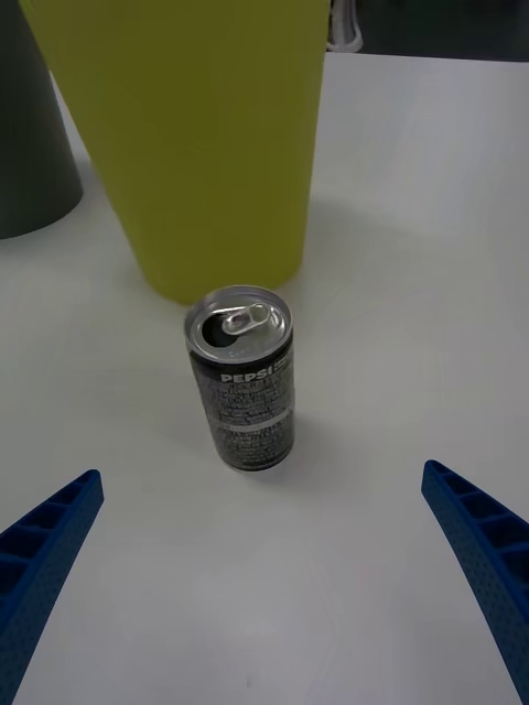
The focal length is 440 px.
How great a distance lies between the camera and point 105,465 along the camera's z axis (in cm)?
27.0

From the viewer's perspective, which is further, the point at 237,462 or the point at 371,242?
the point at 371,242

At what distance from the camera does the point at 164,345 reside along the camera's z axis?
34.5 centimetres

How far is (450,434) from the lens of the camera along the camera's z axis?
0.274 m

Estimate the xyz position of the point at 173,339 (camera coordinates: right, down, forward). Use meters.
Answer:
(-0.069, -0.013, 0.348)

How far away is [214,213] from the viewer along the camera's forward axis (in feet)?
0.992

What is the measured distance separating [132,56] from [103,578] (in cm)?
27.1

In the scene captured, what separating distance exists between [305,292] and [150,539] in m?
0.234

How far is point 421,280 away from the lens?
1.240 feet

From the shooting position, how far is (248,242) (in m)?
0.330

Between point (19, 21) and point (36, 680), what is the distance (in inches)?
19.61

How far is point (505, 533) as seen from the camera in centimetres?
10.7

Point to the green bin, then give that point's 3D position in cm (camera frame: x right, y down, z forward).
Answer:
[198, 143], at (-3.7, -12.9, 26.1)

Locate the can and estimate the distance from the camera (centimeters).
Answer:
[245,386], 20.2 centimeters

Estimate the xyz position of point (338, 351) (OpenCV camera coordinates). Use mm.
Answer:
(60, -3, 329)

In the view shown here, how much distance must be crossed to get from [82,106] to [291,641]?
317mm

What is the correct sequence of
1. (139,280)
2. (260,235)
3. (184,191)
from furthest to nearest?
(139,280) > (260,235) > (184,191)

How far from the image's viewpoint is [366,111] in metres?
0.641

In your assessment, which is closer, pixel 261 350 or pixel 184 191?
pixel 261 350
